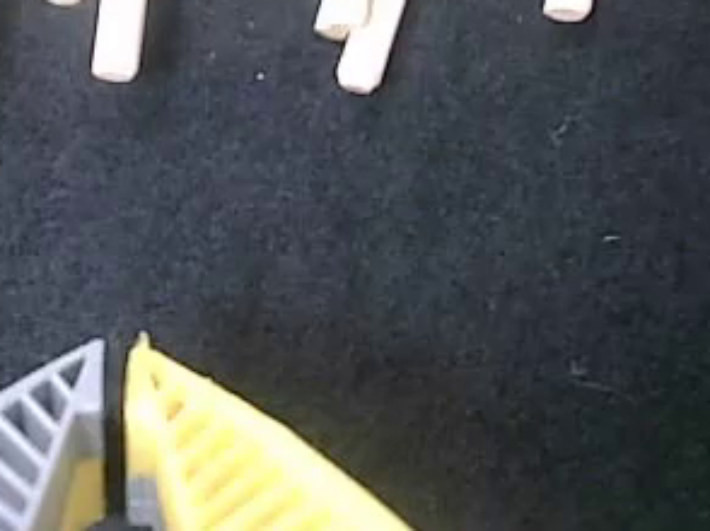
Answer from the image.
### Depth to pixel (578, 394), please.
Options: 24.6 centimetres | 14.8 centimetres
14.8 centimetres

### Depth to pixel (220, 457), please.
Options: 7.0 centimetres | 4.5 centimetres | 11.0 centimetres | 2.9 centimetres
11.0 centimetres

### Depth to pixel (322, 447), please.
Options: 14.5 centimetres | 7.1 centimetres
14.5 centimetres

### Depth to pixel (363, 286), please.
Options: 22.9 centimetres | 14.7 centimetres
14.7 centimetres

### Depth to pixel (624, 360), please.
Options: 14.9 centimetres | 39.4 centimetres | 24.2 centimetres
14.9 centimetres

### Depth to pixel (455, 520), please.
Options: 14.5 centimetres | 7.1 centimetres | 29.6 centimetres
14.5 centimetres

